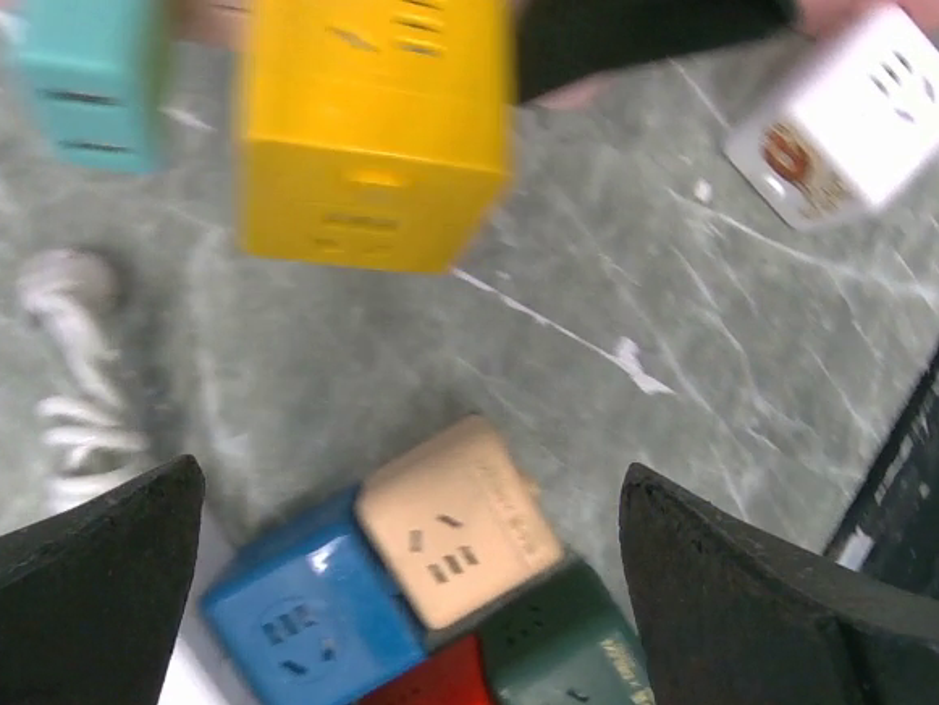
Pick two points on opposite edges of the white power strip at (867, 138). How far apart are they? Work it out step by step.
Real size ~ 5.9 cm
Opposite edges: (797, 68), (909, 180)
Size in pixels = sqrt((909 - 797)**2 + (180 - 68)**2) = 158 px
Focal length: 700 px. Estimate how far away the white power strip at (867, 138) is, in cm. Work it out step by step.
Distance from the camera = focal length * real size / size in pixels = 700 * 5.9 / 158 = 26.1 cm
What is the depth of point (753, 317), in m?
0.314
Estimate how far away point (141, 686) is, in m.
0.117
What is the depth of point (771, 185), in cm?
29.5
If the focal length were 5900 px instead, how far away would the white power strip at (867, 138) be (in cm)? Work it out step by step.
Distance from the camera = focal length * real size / size in pixels = 5900 * 5.9 / 158 = 220.3 cm
